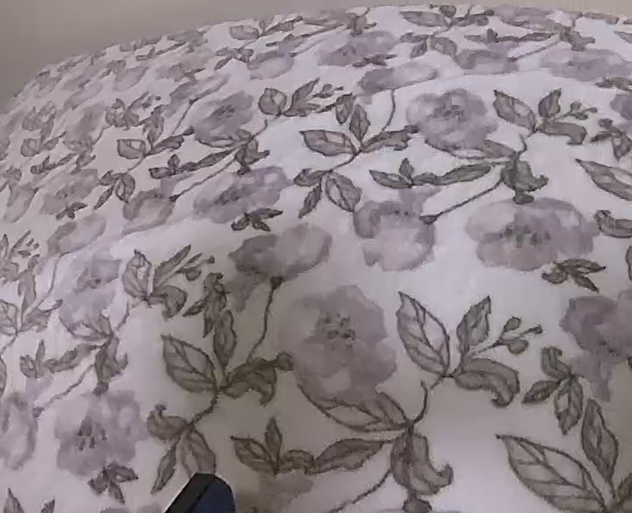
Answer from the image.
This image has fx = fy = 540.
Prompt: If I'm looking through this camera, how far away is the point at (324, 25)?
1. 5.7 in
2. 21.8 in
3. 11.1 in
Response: 2

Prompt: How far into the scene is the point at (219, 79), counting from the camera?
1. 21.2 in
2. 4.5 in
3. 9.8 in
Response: 1

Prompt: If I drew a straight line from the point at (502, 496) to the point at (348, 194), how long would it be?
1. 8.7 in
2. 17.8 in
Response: 1

